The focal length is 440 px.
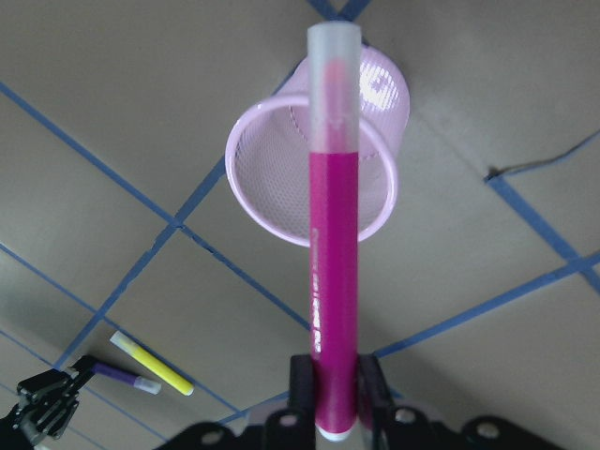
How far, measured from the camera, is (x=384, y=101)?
0.230 meters

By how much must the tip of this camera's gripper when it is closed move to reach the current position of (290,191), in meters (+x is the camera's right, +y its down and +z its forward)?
(-0.019, -0.078, 0.109)

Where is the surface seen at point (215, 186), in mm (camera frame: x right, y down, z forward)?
(-74, -33, 374)

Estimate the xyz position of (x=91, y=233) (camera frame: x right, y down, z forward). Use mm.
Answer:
(-226, 9, 467)

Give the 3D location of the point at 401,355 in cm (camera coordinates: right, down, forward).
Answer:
(10.0, 13.1, 43.6)

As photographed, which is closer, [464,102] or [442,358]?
[464,102]

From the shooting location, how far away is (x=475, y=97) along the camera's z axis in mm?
268

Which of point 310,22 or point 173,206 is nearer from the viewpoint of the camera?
point 310,22

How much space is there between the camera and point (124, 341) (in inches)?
22.69

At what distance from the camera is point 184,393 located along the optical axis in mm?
602

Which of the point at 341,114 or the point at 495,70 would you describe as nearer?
the point at 341,114

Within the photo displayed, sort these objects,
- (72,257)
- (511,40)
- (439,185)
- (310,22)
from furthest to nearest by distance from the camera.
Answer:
(72,257) > (439,185) > (310,22) > (511,40)

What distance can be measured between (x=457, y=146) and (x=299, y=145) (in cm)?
10.5

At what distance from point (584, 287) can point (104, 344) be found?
0.581 m

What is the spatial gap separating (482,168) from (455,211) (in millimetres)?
40

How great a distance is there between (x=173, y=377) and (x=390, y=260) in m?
0.382

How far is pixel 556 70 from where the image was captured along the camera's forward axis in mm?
246

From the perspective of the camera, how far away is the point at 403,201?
12.89 inches

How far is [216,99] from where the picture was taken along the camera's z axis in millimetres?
323

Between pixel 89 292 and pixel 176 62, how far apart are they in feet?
1.148

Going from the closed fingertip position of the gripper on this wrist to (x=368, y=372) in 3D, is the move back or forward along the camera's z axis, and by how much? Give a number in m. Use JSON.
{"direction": "back", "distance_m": 0.018}

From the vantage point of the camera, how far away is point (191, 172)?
0.373 m

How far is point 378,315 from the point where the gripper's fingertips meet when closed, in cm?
26.0

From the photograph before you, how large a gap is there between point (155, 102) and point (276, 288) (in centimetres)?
20.3

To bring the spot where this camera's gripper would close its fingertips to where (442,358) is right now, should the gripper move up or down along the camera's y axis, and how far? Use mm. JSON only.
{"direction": "down", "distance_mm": 71}

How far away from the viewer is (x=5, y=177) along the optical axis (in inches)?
17.82

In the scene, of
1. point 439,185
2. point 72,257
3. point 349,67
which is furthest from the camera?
point 72,257
